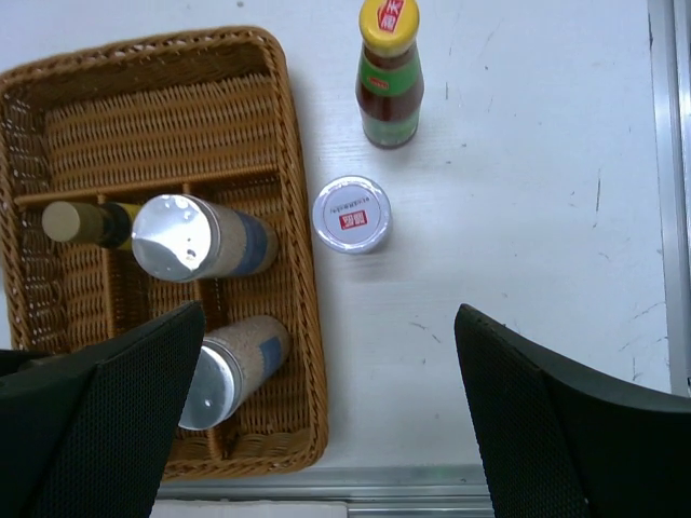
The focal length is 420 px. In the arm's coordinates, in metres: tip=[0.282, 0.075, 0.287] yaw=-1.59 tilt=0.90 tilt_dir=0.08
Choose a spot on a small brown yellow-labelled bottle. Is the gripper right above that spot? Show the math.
Small brown yellow-labelled bottle: pixel (104, 226)
Going straight down, the gripper lands at: (373, 284)
Offset right in the picture ≈ -0.188 m
Offset up in the picture ≈ 0.046 m
Picture right, in the arm's axes = (cos(yaw), sin(yaw)) = (cos(-1.59), sin(-1.59)) = (-0.019, -1.000)
Picture up, in the arm's axes = (-sin(yaw), cos(yaw)) = (1.000, -0.019)
Move = offset right × picture right + offset up × picture up = -0.188 × (-0.019, -1.000) + 0.046 × (1.000, -0.019) = (0.050, 0.187) m
New position = tip + move = (0.282, 0.075) + (0.050, 0.187) = (0.332, 0.262) m
Length of the move = √(0.050² + 0.187²) = 0.194 m
Lined up (within 0.02 m)? 0.194 ≥ 0.02, so no
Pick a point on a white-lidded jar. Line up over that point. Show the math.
White-lidded jar: pixel (351, 210)
Going straight down, the gripper lands at: (373, 284)
Offset right in the picture ≈ -0.012 m
Offset up in the picture ≈ 0.061 m
Picture right, in the arm's axes = (cos(yaw), sin(yaw)) = (cos(-1.59), sin(-1.59)) = (-0.019, -1.000)
Picture up, in the arm's axes = (-sin(yaw), cos(yaw)) = (1.000, -0.019)
Move = offset right × picture right + offset up × picture up = -0.012 × (-0.019, -1.000) + 0.061 × (1.000, -0.019) = (0.061, 0.011) m
New position = tip + move = (0.282, 0.075) + (0.061, 0.011) = (0.343, 0.086) m
Length of the move = √(0.061² + 0.011²) = 0.062 m
Lined up already (within 0.02 m)? 0.062 ≥ 0.02, so no
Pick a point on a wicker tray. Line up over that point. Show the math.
Wicker tray: pixel (127, 121)
Going straight down, the gripper lands at: (373, 284)
Offset right in the picture ≈ -0.255 m
Offset up in the picture ≈ 0.169 m
Picture right, in the arm's axes = (cos(yaw), sin(yaw)) = (cos(-1.59), sin(-1.59)) = (-0.019, -1.000)
Picture up, in the arm's axes = (-sin(yaw), cos(yaw)) = (1.000, -0.019)
Move = offset right × picture right + offset up × picture up = -0.255 × (-0.019, -1.000) + 0.169 × (1.000, -0.019) = (0.174, 0.252) m
New position = tip + move = (0.282, 0.075) + (0.174, 0.252) = (0.456, 0.327) m
Length of the move = √(0.174² + 0.252²) = 0.306 m
Lined up already (within 0.02 m)? 0.306 ≥ 0.02, so no
